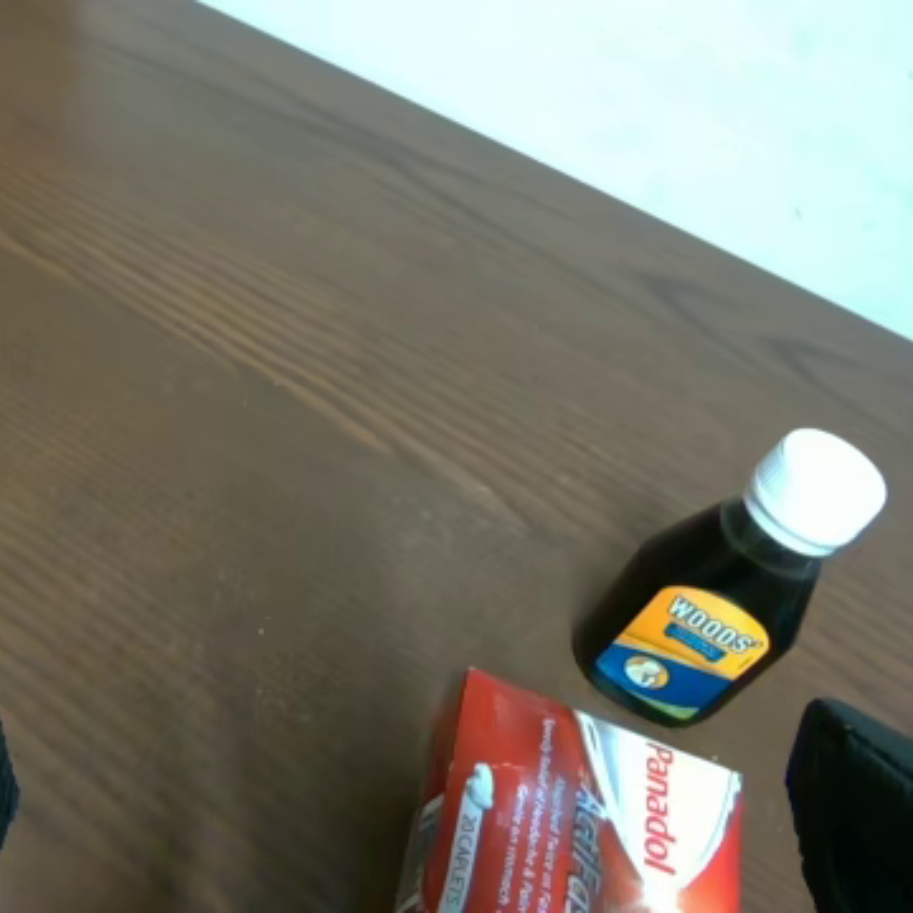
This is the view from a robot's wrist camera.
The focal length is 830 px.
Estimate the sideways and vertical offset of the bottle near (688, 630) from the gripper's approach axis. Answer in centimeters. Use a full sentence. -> The in-plane displacement from the gripper axis to the bottle near (688, 630) amounts to 9 cm to the right and 8 cm down.
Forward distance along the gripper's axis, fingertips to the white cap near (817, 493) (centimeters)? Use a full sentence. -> Looking down the gripper's axis, the fingertips are behind the white cap near (817, 493) by 12 cm.
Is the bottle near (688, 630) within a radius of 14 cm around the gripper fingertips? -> nope
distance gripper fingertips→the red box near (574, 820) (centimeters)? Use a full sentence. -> From the fingertips, the distance to the red box near (574, 820) comes to 14 cm.
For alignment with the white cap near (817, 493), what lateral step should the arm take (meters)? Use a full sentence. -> Compared with the fingertips, the white cap near (817, 493) sits off to the side by 0.11 m to the right.
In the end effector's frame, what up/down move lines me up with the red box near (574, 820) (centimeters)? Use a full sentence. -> The up/down offset of the red box near (574, 820) from the tool axis, in the gripper's own frame, is 11 cm down.
